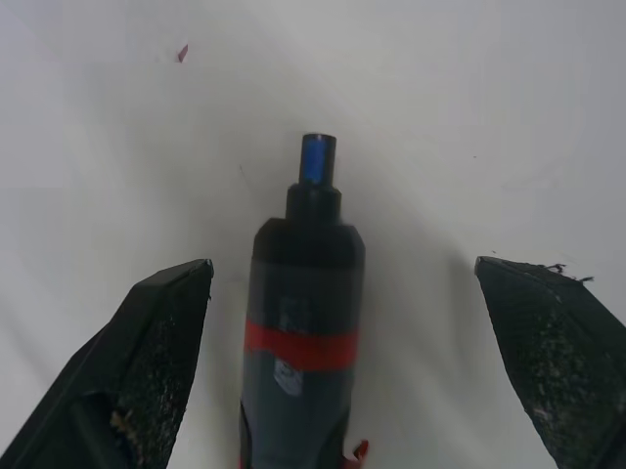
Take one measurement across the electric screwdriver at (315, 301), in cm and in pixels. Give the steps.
True size ≈ 3.2 cm
Endpoints: (248, 301), (361, 302)
Size in pixels = √((361 - 248)² + (302 - 301)²) = 113 px
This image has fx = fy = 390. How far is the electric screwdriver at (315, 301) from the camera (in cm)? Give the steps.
Depth = focal length × true size / size in pixels = 390 × 3.2 / 113 = 11.0 cm
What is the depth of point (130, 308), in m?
0.070
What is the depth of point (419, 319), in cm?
12.4
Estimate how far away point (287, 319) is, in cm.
10.1
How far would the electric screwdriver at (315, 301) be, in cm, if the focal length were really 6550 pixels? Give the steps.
Depth = focal length × true size / size in pixels = 6550 × 3.2 / 113 = 185.5 cm
